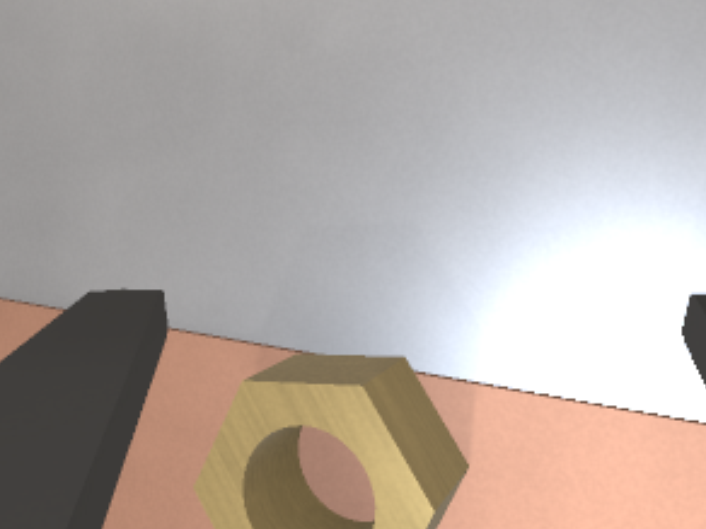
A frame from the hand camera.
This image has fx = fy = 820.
Sideways distance, fingertips to the nut? Report lengths in millimetres. Use signs: + is right.
Answer: -20
